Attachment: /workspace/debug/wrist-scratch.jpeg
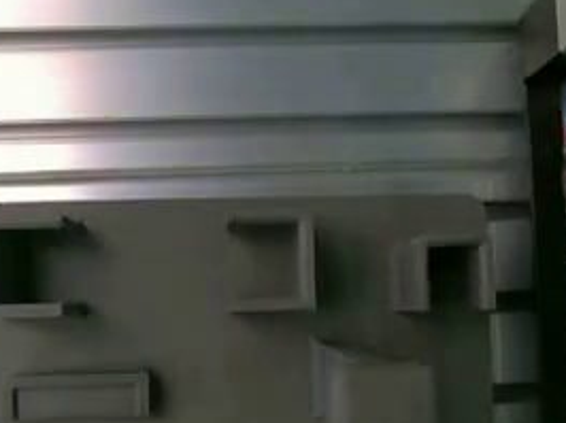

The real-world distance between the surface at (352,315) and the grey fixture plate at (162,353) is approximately 8.0 cm.
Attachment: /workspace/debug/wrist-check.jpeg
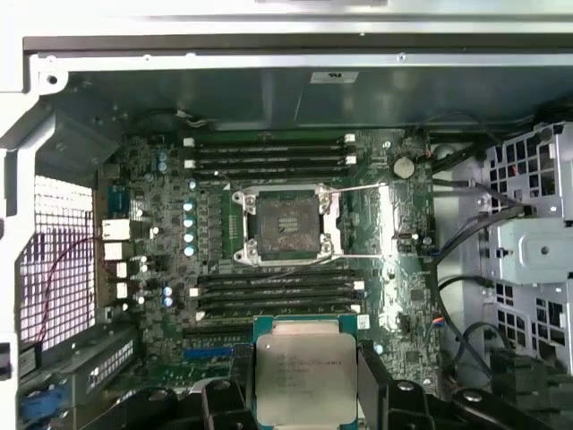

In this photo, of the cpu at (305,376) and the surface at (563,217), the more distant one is the surface at (563,217).
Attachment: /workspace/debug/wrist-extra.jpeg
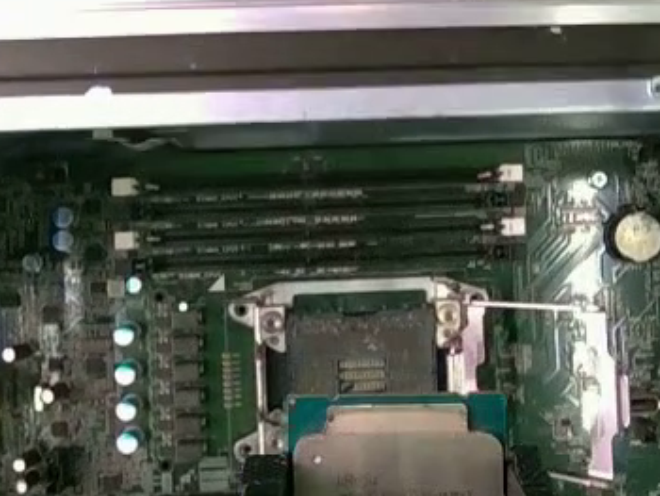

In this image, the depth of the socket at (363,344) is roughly 30.1 cm.
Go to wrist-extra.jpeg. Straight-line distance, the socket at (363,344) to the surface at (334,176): 6.8 cm.
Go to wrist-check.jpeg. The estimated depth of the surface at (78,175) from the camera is 26.8 cm.
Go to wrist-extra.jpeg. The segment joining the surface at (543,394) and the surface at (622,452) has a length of 4.0 cm.
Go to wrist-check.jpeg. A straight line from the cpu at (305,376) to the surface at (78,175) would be 22.7 cm long.
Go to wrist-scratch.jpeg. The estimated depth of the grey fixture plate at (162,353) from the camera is 34.8 cm.
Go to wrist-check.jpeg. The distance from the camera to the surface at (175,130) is 32.6 cm.
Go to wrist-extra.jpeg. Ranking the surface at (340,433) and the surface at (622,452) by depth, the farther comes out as the surface at (622,452).
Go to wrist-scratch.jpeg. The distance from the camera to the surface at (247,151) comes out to 36.6 cm.
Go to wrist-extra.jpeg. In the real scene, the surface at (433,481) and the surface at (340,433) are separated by 2.1 cm, point to point.
